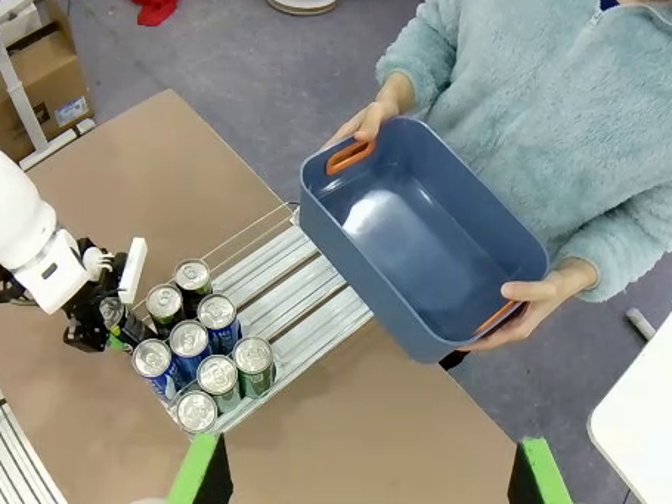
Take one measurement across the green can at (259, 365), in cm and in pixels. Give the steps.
Real span ≈ 4.8 cm
Edge pixels: (238, 371), (273, 362)
Span in pixels = √((273 − 238)² + (371 − 362)²) = 36 px
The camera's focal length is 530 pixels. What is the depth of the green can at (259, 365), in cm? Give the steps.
Depth = focal length × real span ÷ span in pixels = 530 × 4.8 ÷ 36 = 70.7 cm
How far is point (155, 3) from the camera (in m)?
2.37
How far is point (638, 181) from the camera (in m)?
0.59
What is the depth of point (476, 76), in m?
0.67
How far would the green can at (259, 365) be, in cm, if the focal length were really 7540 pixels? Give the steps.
Depth = focal length × real span ÷ span in pixels = 7540 × 4.8 ÷ 36 = 1005.3 cm
